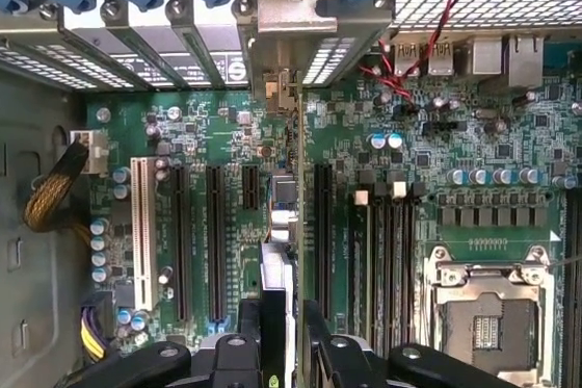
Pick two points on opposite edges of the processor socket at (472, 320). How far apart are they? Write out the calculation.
Physical size ≈ 7.8 cm
Endpoints: (418, 320), (553, 320)
Size in the image = 553 - 418 = 135 px
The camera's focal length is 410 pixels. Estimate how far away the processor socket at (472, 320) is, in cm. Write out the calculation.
Distance from the camera = focal length * physical size / size in the image = 410 * 7.8 / 135 = 23.7 cm
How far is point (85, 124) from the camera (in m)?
0.239
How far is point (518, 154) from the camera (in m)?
0.230
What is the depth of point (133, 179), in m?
0.225
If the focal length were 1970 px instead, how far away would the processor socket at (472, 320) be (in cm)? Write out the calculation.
Distance from the camera = focal length * physical size / size in the image = 1970 * 7.8 / 135 = 113.8 cm
